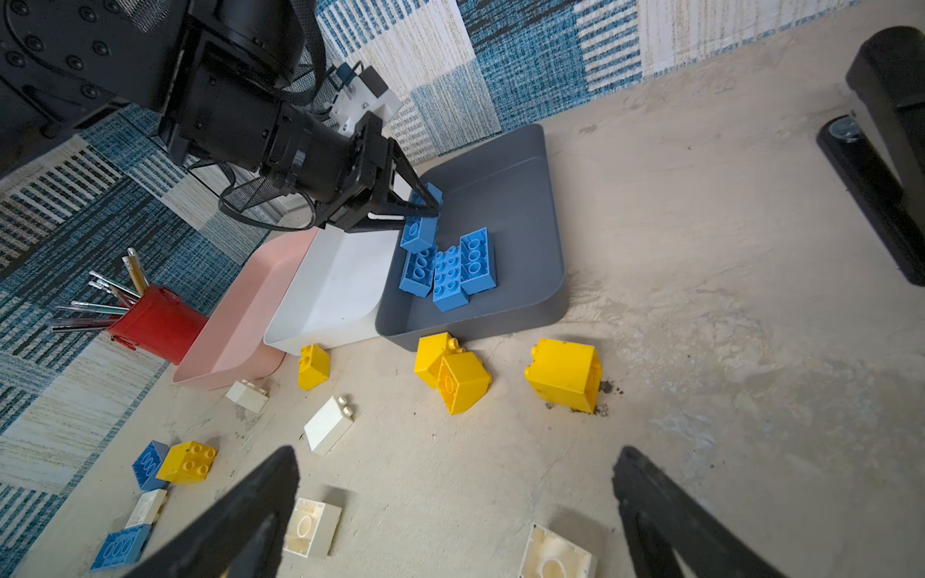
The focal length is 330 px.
Would a stick that only spans the distance from the camera to the yellow brick seen at 563,374 be long enough to touch the blue brick seen at 480,280 from the camera? no
Looking from the camera, where would a wedge on the white lego seen at 332,420 stop it from drifting sideways into the yellow brick seen at 563,374, left or right? right
Would moving the blue brick seen at 480,280 leftward in the camera view bring it horizontally closer to the white lego seen at 332,420? yes
If a background remover erased everything farther away than the nearer of the yellow brick seen at 563,374 and the blue brick seen at 480,280, would the yellow brick seen at 563,374 survive? yes
Suppose a hand presses on the camera-view left side of the yellow brick seen at 563,374 and shoves it sideways; will the yellow brick seen at 563,374 go toward the gripper or away from the gripper? away from the gripper
